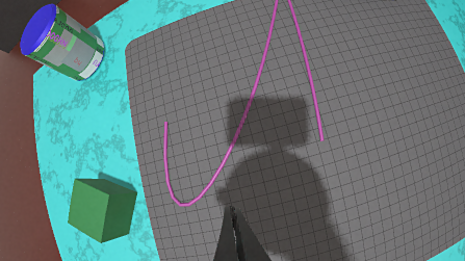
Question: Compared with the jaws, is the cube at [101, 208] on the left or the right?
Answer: Left

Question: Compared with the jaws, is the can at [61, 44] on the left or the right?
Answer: Left

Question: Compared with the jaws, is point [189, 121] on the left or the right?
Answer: Left

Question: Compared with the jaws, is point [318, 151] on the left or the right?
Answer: Right

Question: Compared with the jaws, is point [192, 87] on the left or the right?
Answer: Left

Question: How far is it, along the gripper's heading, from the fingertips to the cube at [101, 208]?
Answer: Roughly 7.4 cm

